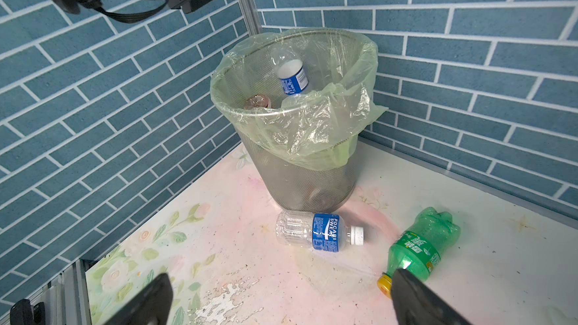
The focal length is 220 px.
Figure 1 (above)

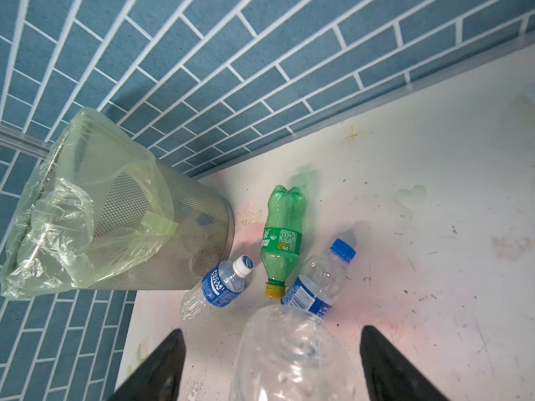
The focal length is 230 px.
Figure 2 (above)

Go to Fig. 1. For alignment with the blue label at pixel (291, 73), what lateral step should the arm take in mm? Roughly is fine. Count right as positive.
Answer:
26
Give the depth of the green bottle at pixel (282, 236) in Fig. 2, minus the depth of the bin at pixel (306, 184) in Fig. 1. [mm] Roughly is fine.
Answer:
-90
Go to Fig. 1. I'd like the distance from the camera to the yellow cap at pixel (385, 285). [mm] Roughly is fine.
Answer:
337
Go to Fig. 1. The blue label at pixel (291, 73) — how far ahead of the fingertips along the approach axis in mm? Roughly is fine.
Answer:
349
